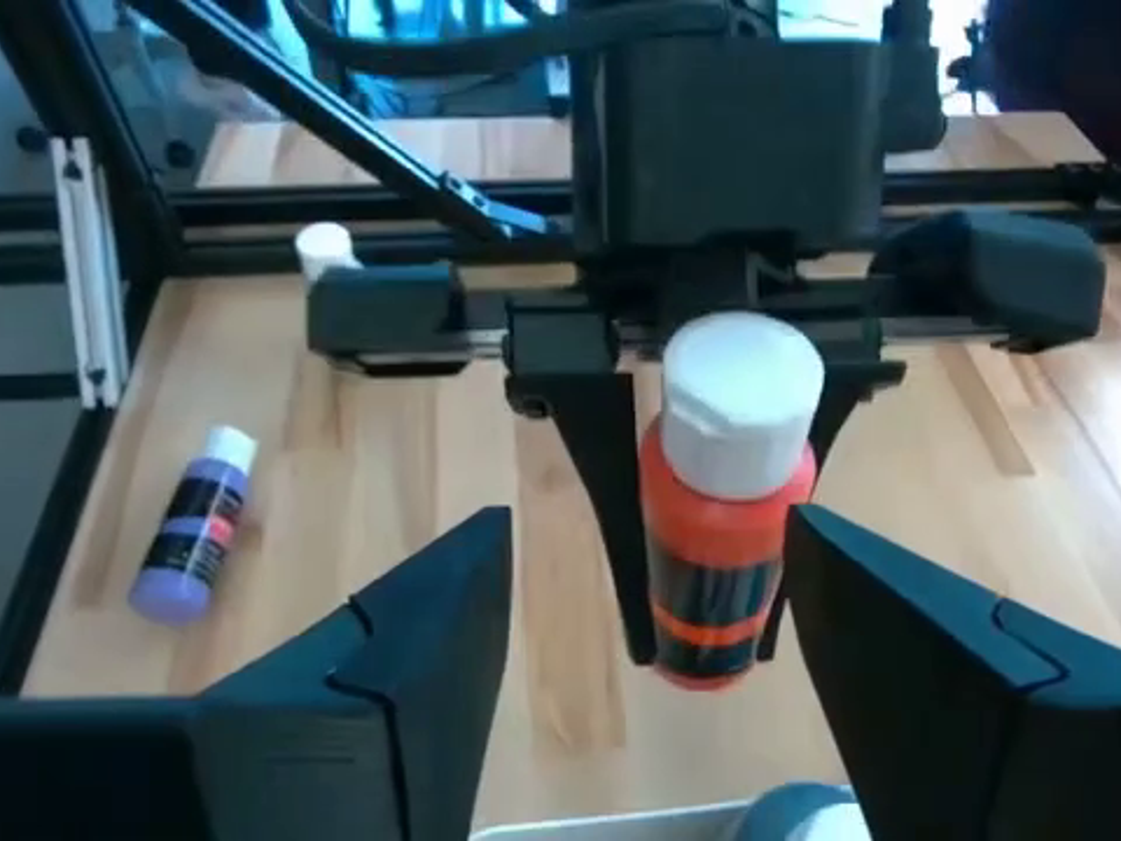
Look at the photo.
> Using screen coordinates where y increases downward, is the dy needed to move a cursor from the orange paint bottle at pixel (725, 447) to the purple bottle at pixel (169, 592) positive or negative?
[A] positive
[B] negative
[A] positive
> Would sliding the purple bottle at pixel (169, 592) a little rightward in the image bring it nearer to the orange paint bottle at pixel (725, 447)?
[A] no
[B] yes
[B] yes
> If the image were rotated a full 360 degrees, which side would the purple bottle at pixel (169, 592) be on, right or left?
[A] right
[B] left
[B] left
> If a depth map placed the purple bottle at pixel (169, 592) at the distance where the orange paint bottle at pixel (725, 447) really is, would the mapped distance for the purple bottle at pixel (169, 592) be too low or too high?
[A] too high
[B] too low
[B] too low
